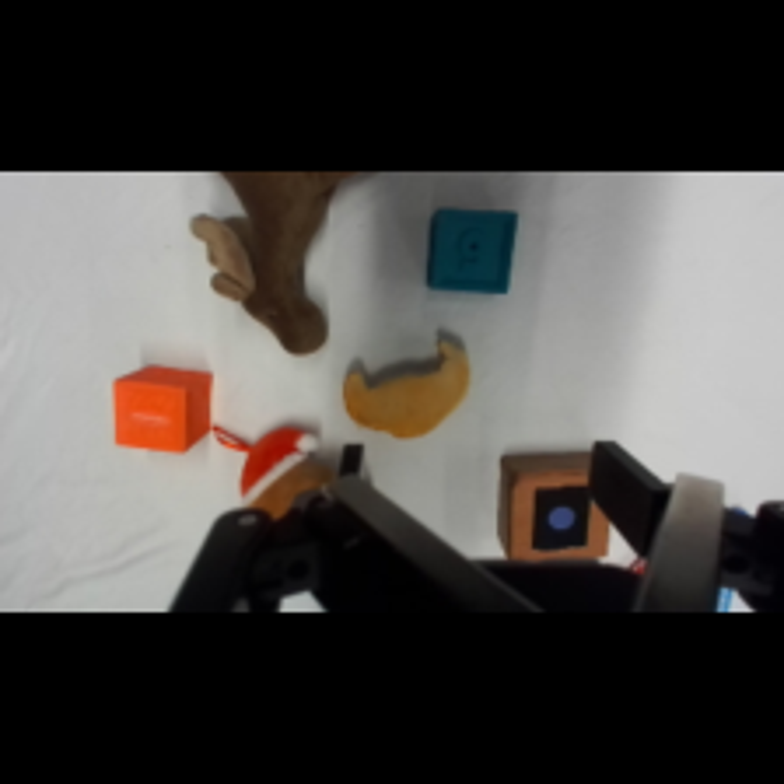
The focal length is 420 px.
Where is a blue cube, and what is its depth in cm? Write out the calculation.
Location: (474, 250)
Opposite edges: (428, 248), (512, 253)
Span in the image = √((512 − 428)² + (253 − 248)²) = 84 px
Real span ≈ 6.0 cm
Depth = focal length × real span / span in the image = 420 × 6.0 / 84 = 30.0 cm
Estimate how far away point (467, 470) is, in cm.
39.8
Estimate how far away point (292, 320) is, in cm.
31.4
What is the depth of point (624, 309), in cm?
36.3
